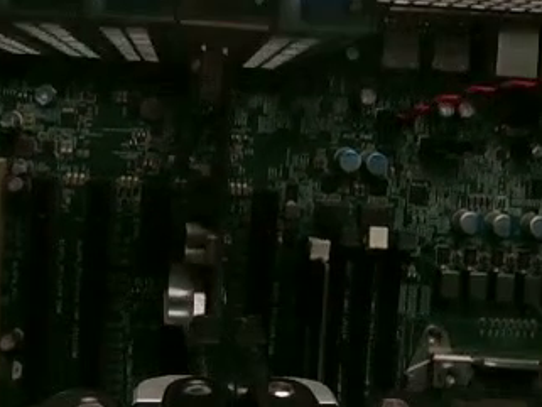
The scene depth at point (271, 173) is 0.252 m.
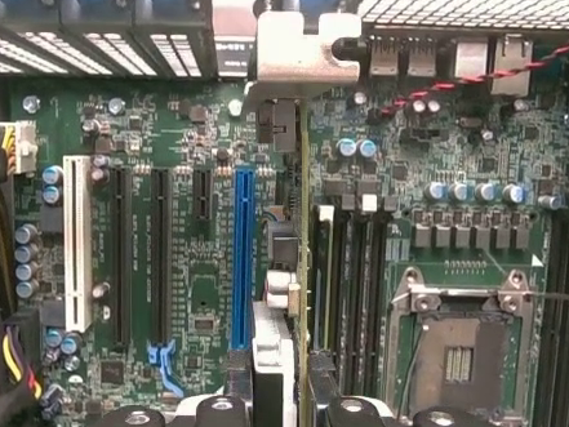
The scene depth at point (124, 81) is 0.243 m.
